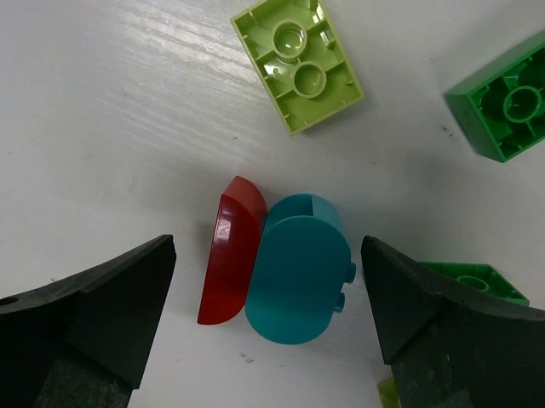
To push the green square brick at pixel (483, 278) away from the gripper, which side of it should your hand go on, left or right, as seen from the camera? -> left
If the green square brick at pixel (483, 278) stays put and the cyan-blue lego at pixel (303, 267) is nudged so they separate, which way is the cyan-blue lego at pixel (303, 267) nudged, left or right, as the camera sees it? -> left
